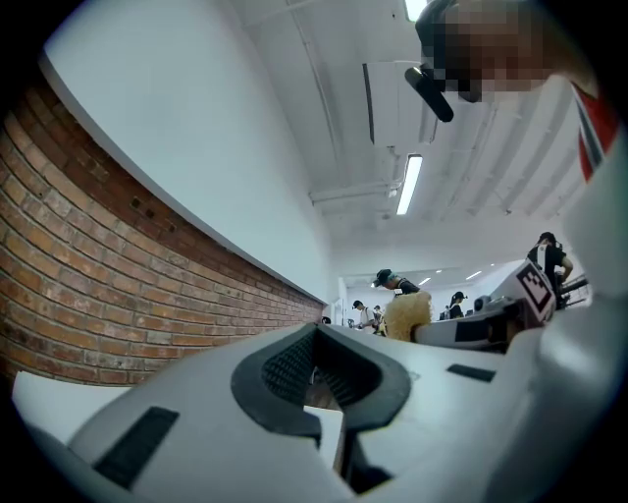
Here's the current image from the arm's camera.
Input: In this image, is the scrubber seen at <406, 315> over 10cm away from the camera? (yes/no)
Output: yes
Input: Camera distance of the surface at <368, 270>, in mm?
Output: I'd say 3355mm.
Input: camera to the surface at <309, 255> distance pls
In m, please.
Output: Around 2.03m.
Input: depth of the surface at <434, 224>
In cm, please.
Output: Close to 330cm.
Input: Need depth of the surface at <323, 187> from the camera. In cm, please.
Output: The camera is 254cm from the surface at <323, 187>.
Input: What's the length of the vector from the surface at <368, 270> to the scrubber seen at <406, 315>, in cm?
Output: I get 345cm.
